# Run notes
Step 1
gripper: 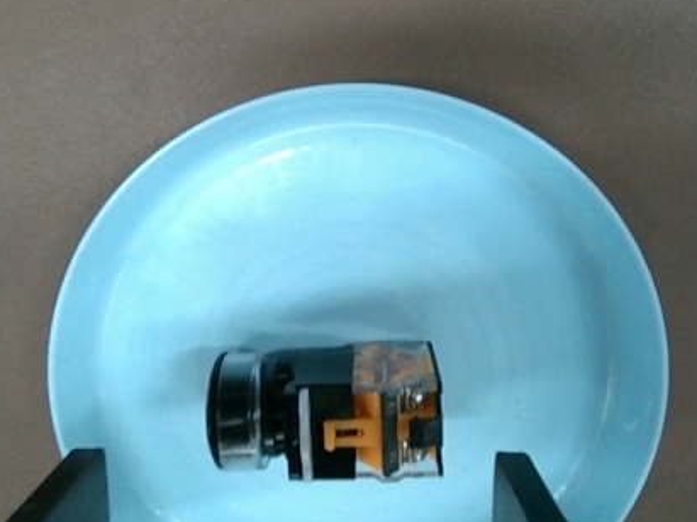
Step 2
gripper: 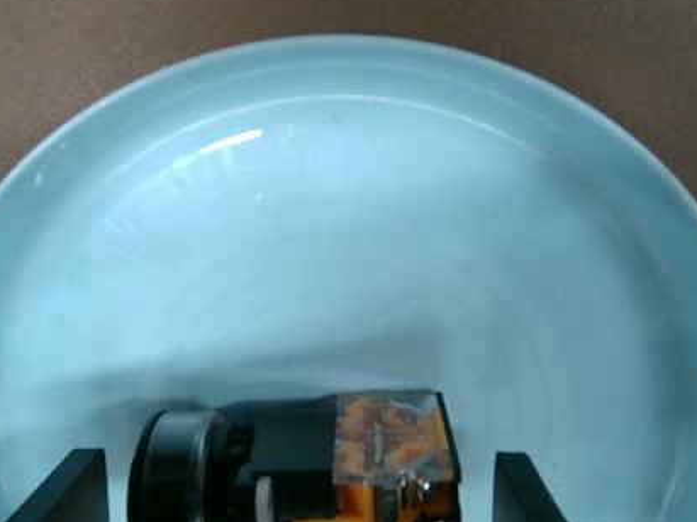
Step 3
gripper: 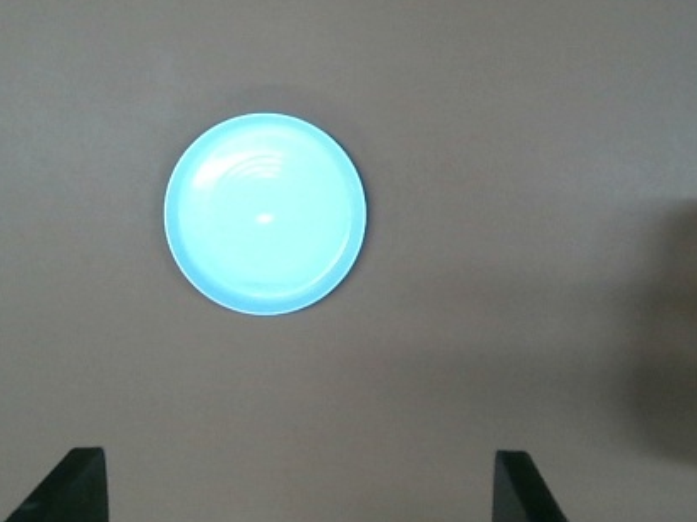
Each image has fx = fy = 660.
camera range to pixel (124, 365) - 63 centimetres
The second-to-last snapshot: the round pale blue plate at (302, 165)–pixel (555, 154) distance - 5 centimetres
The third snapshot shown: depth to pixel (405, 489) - 64 centimetres
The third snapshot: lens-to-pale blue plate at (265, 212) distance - 61 centimetres
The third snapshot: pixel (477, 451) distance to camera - 64 centimetres
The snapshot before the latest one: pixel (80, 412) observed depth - 15 centimetres
